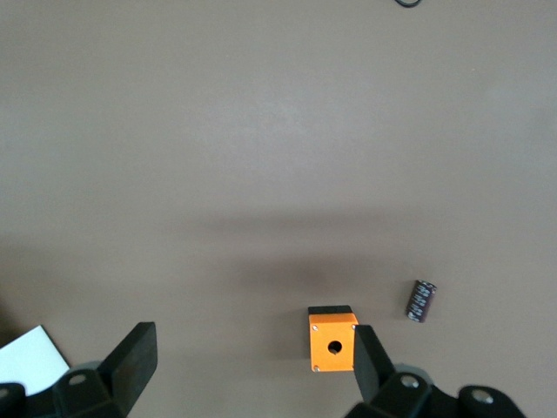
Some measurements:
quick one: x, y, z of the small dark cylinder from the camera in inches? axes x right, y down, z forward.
(8.9, 5.7, 21.0)
